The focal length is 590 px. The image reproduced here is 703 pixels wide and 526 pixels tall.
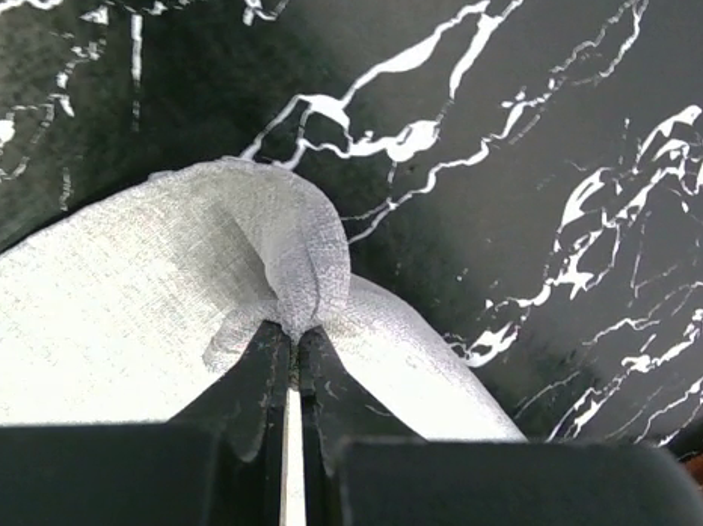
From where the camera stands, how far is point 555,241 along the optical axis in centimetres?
26.0

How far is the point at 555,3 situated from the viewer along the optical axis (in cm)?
21.4

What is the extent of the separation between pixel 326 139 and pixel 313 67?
0.079 feet

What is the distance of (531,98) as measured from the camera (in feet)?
0.74

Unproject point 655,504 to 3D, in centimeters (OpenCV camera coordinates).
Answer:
(1.6, 1.3, 3.3)

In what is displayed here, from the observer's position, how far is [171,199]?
6.97 inches

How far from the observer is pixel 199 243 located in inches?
7.27

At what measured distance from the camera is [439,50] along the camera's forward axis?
0.20 meters

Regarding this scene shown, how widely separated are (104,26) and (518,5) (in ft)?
0.46

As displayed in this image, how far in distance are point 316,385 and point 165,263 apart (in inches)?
4.01

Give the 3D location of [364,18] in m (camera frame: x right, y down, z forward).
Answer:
(0.004, -0.078, 0.187)

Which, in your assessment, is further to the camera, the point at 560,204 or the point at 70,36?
the point at 560,204

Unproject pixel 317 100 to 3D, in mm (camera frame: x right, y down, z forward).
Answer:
(-11, -53, 191)

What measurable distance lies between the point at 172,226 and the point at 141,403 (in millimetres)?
65

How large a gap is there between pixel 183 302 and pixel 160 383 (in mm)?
31

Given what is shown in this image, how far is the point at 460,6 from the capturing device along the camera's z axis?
200mm

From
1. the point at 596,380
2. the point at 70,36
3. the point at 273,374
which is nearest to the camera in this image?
the point at 273,374

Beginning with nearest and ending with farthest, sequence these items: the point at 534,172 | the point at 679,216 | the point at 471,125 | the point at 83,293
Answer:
1. the point at 83,293
2. the point at 471,125
3. the point at 534,172
4. the point at 679,216

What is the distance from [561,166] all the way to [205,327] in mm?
156

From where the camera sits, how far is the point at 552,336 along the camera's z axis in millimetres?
283

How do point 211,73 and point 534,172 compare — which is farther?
point 534,172

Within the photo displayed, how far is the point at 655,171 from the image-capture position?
0.880 ft

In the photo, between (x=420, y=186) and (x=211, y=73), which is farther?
(x=420, y=186)
